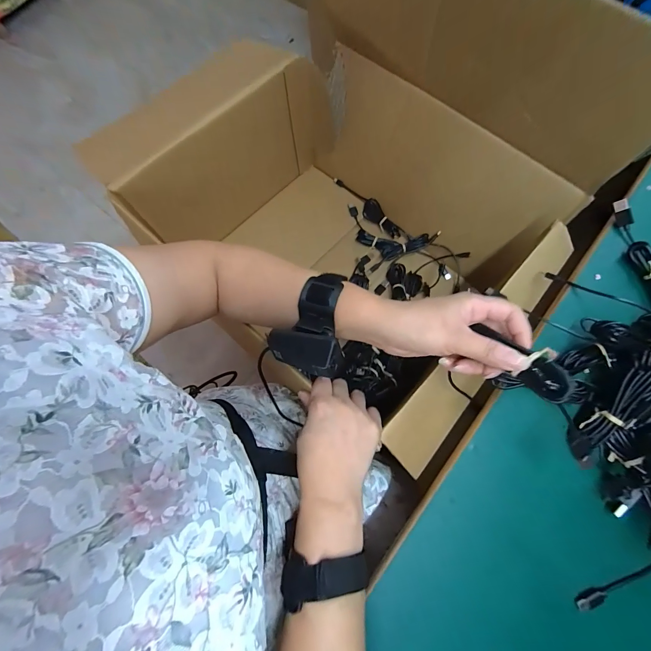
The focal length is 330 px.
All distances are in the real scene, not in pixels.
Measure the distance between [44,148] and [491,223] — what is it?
6.111 feet

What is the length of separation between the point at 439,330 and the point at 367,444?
12.3 centimetres

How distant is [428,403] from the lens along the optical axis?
1.143 ft

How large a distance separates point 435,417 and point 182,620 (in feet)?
0.900

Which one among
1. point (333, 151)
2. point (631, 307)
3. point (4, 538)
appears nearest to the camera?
point (4, 538)

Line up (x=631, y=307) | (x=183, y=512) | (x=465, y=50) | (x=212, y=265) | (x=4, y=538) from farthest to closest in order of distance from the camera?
(x=465, y=50) > (x=631, y=307) > (x=212, y=265) > (x=183, y=512) > (x=4, y=538)

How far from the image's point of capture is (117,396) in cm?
17.0

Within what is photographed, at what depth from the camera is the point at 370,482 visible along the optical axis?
1.348 ft

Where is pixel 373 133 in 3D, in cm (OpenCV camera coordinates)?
(9.2, -36.6, 60.1)

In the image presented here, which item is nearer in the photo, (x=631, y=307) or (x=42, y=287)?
(x=42, y=287)

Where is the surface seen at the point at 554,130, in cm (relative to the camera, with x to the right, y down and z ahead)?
(30.9, -26.3, 42.0)

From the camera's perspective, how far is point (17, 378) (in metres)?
0.138

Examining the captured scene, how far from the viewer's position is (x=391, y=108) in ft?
1.821

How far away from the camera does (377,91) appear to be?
1.797 feet

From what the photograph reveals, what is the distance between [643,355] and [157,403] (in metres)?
0.405

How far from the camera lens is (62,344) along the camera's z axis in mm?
162

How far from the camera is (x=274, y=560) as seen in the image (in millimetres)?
292

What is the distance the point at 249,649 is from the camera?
0.588 ft

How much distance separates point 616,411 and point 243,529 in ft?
1.096

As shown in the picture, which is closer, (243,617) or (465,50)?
(243,617)

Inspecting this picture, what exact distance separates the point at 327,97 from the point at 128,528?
26.62 inches

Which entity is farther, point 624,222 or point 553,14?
point 624,222

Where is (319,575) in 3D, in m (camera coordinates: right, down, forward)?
(-0.004, 0.176, 0.237)
